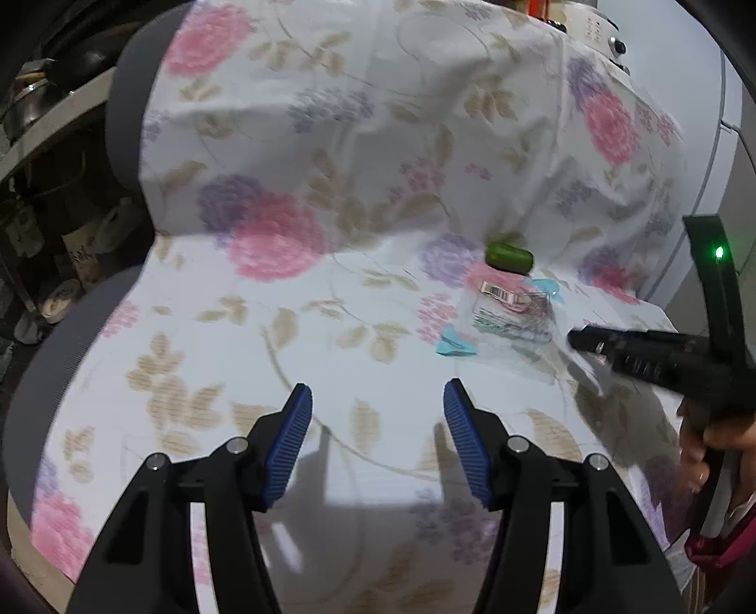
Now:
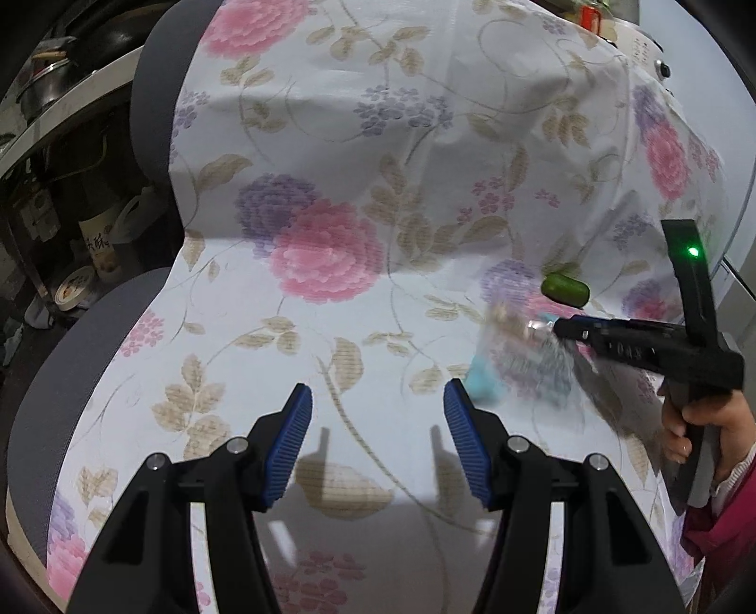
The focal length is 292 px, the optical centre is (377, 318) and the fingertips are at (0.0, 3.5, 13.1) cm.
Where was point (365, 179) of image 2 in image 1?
[302, 171]
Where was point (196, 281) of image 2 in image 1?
[166, 272]
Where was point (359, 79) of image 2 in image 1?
[291, 85]
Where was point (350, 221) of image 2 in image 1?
[293, 209]
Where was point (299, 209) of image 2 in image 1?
[250, 203]
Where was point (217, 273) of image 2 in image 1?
[183, 263]
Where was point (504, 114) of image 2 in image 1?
[423, 99]
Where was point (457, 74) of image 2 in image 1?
[376, 69]
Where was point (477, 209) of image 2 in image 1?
[407, 188]
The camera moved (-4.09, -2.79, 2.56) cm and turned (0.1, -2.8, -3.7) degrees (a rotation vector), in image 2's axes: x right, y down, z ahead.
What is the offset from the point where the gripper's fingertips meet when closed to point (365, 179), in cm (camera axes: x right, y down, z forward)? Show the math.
Match in image 1: (302, 171)
Lens distortion: too large to triangulate
Depth: about 22.3 cm
Right of the camera: about -1.0 cm
Down from the camera: about -11.6 cm
Offset = (right, down, depth) - fingertips = (-1.0, -11.6, 22.3) - (0.0, 3.5, 13.1) = (-1.0, -15.1, 9.2) cm
Is that point where the fingertips would close? no
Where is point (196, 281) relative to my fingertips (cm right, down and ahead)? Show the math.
Match in image 1: (166, 272)
Lens distortion: too large to triangulate
Depth: about 23.7 cm
Right of the camera: about -17.2 cm
Down from the camera: about -3.5 cm
Offset = (right, down, depth) - fingertips = (-17.2, -3.5, 23.7) - (0.0, 3.5, 13.1) = (-17.2, -7.0, 10.6) cm
Is that point where the fingertips would close? no
